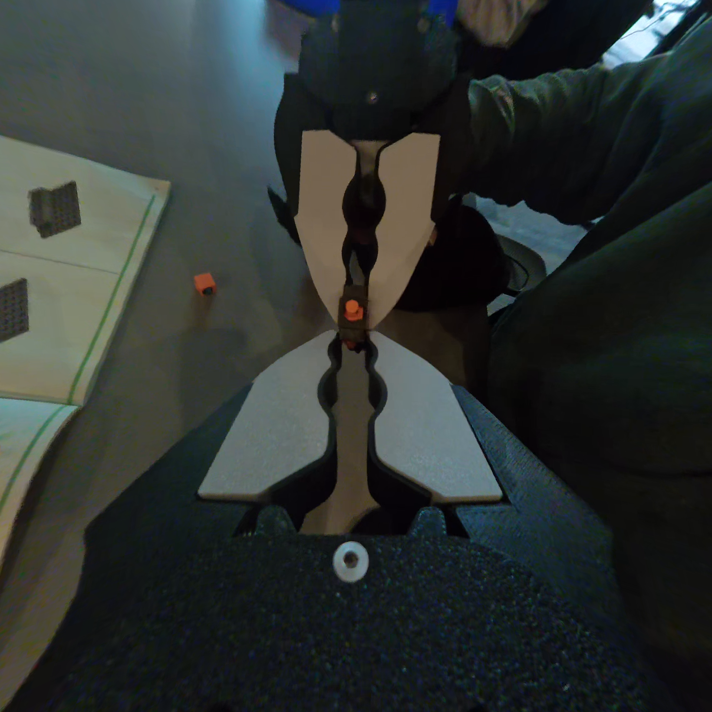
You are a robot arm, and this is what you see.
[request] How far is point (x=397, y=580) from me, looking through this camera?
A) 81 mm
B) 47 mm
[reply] B
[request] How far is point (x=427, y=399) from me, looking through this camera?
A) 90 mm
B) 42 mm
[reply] A
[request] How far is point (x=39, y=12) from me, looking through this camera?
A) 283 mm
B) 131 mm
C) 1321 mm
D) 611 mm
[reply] A
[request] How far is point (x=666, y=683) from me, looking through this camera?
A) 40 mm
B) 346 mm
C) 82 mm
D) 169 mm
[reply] D
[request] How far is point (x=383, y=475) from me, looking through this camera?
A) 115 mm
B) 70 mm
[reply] B
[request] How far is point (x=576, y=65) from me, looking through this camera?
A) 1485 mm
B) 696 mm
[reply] B
